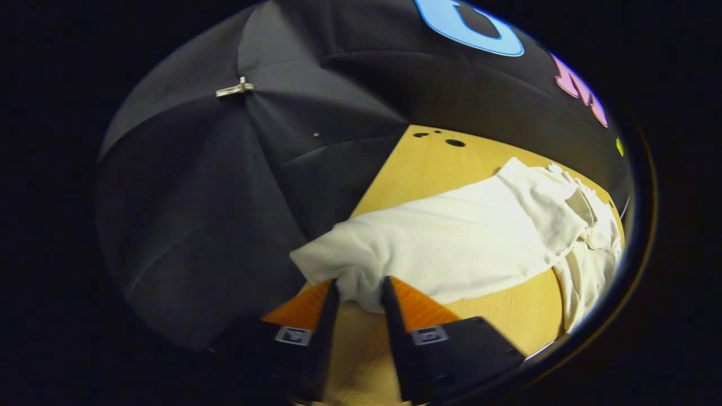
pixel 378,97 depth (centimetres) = 40.7
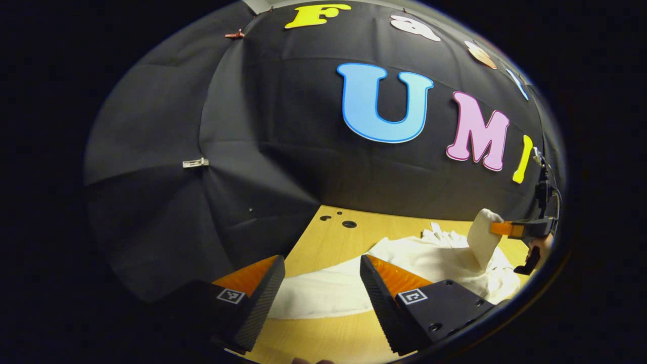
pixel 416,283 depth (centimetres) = 7.9
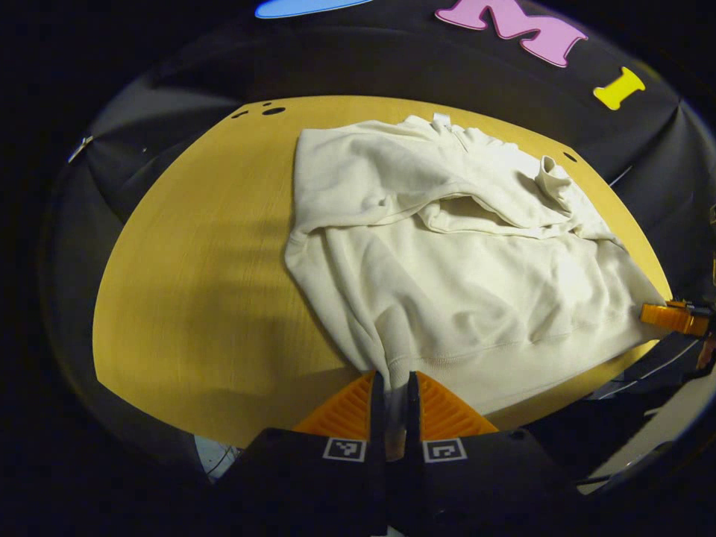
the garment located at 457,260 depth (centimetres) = 20.3
